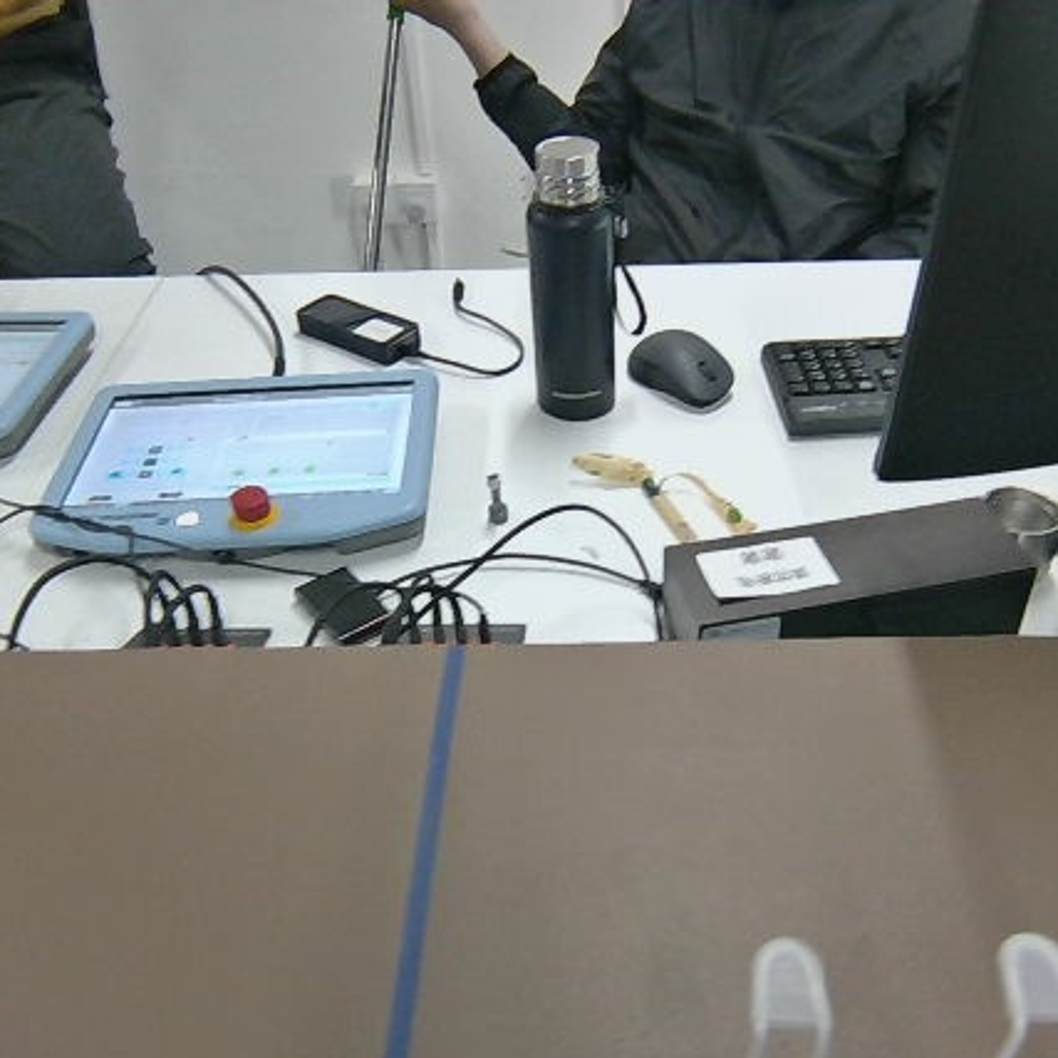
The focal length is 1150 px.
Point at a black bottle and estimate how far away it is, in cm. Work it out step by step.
Pixel: (571, 216)
Edges: (571, 137), (571, 419)
Size in the image = 419 − 137 = 282 px
Actual size ≈ 22.9 cm
Depth = focal length × actual size / size in the image = 1150 × 22.9 / 282 = 93.4 cm
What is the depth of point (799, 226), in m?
1.37
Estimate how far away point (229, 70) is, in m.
2.23
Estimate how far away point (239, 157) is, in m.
2.34
